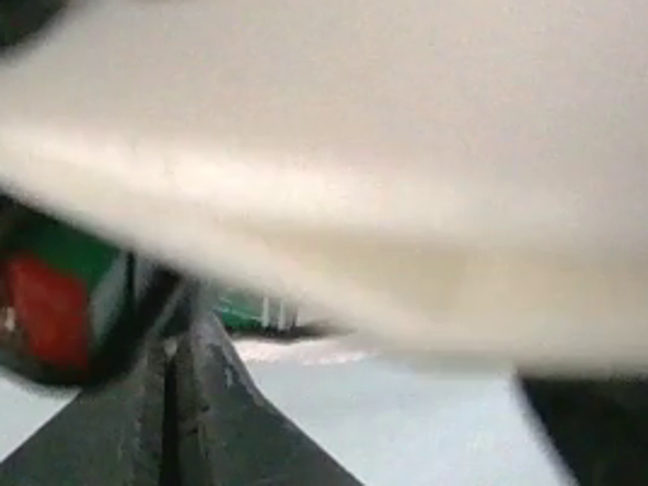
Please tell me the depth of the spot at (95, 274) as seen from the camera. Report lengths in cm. 5.2 centimeters.
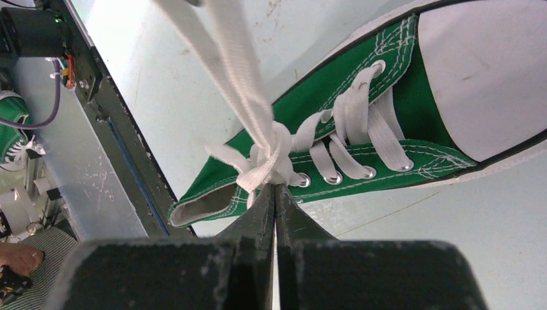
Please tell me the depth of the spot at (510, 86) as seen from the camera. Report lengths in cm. 10.4 centimeters.
